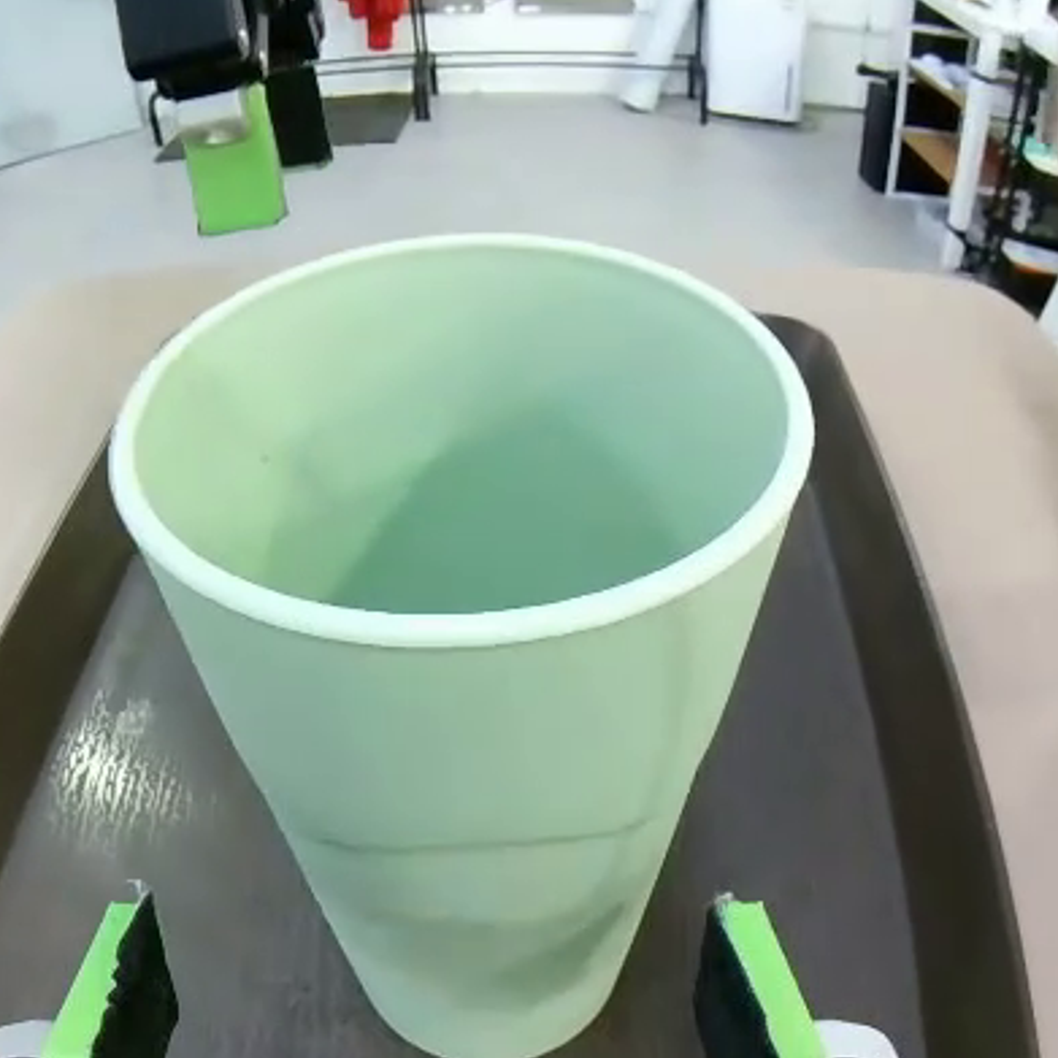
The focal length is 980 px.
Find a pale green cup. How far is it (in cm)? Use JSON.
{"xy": [464, 623], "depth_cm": 9.6}
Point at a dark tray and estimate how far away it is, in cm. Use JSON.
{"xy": [6, 786], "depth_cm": 27.2}
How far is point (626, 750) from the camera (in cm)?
11.6
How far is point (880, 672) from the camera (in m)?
0.27
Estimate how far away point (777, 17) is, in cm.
280.4
